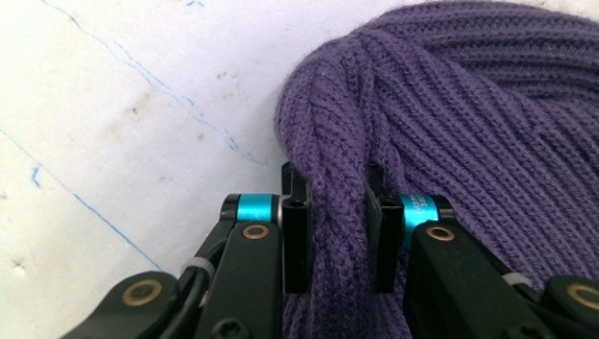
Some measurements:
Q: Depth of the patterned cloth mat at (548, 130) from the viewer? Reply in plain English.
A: I don't see a patterned cloth mat.
Q: Compute the depth of the purple beanie at (452, 120) in camera coordinates. Reply in plain English.
A: Judging by eye, the purple beanie at (452, 120) is 9.3 centimeters from the camera.
Q: Compare the surface at (427, 153) with the surface at (144, 242): which one is closer to the camera? Reply in plain English.
A: Of the surface at (427, 153) and the surface at (144, 242), the shallower in depth is the surface at (427, 153).
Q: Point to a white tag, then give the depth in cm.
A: No white tag in view, so I can't say.
Q: Can you tell how far the surface at (88, 263) is from the camera? Reply in plain English.
A: The surface at (88, 263) lies at roughly 11.3 centimeters from the camera.
